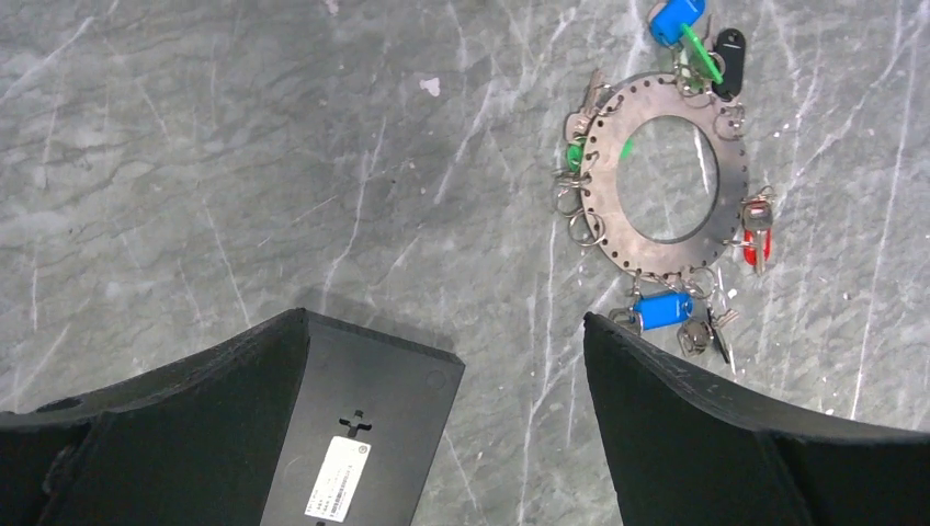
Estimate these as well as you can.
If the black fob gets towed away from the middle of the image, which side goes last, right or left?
left
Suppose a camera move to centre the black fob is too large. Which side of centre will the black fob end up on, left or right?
left
